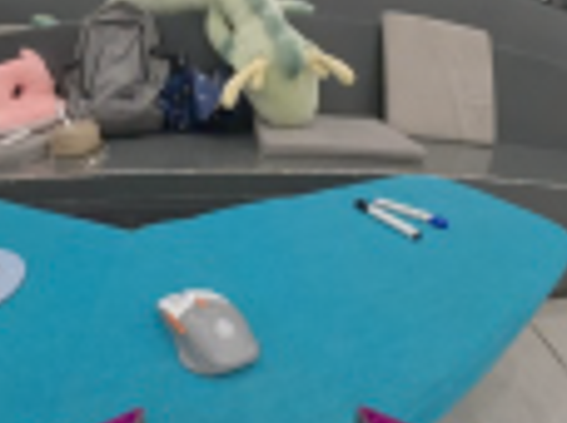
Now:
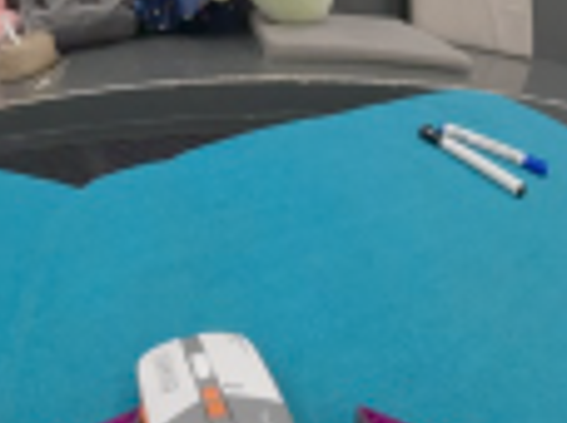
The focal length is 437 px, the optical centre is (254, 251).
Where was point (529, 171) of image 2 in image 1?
[432, 226]
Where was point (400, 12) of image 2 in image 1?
[376, 110]
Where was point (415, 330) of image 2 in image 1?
[317, 296]
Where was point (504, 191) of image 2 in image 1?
[406, 237]
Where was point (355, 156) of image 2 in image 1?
[307, 219]
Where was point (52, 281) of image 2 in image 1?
[124, 270]
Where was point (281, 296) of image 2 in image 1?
[247, 280]
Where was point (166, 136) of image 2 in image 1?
[185, 210]
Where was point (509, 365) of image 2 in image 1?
[371, 314]
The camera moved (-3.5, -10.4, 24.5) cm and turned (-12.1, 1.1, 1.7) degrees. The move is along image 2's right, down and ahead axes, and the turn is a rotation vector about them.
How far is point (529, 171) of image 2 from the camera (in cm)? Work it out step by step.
Same point in image 1: (432, 226)
Lens distortion: too large to triangulate
Estimated depth ≈ 43.2 cm
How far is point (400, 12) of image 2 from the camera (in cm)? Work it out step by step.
Same point in image 1: (376, 110)
Lens distortion: too large to triangulate
Estimated depth ≈ 113.4 cm
